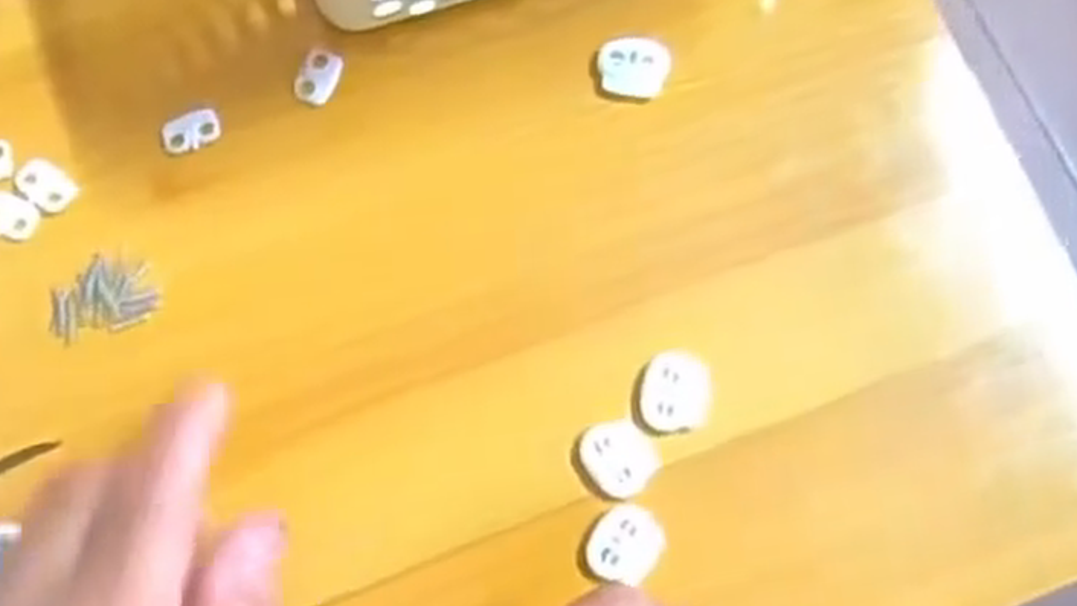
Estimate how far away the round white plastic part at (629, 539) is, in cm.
36.1
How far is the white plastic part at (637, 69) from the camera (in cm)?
39.8
